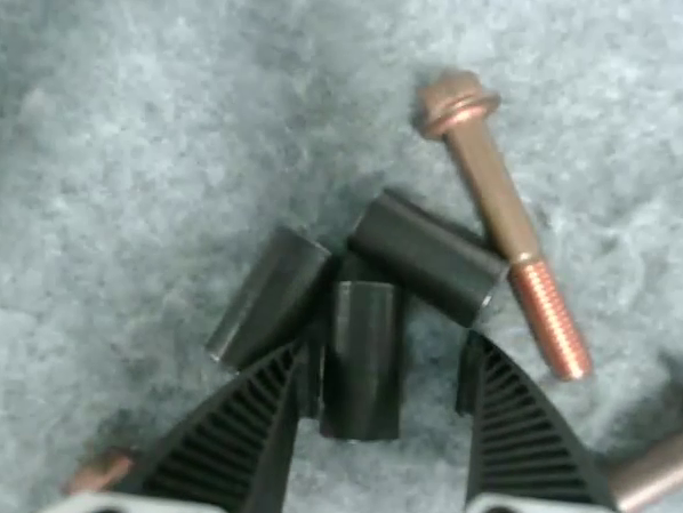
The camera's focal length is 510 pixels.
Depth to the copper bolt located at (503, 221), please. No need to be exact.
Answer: 12 centimeters
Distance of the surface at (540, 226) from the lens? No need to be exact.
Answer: 12 centimeters
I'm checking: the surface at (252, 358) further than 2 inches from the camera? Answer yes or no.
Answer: yes
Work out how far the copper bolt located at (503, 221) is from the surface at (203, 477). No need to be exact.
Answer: 8 centimeters
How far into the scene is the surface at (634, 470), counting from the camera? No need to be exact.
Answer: 11 centimeters
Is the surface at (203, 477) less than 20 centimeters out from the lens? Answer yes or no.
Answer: yes
